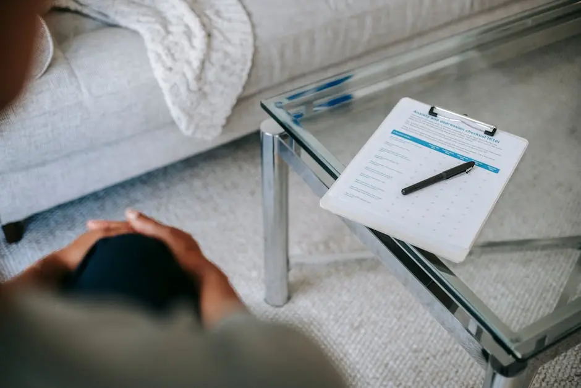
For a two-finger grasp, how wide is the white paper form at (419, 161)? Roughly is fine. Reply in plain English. Width-wise, the white paper form at (419, 161) comes in at 0.2 m.
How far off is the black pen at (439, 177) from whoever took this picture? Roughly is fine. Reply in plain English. From where the picture was taken, the black pen at (439, 177) is about 1.3 m away.
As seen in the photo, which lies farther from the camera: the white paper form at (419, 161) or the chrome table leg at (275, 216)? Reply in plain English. Between the white paper form at (419, 161) and the chrome table leg at (275, 216), the greater distance from the camera belongs to the chrome table leg.
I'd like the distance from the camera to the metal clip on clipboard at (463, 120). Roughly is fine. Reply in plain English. From where the picture was taken, the metal clip on clipboard at (463, 120) is about 1.4 m away.
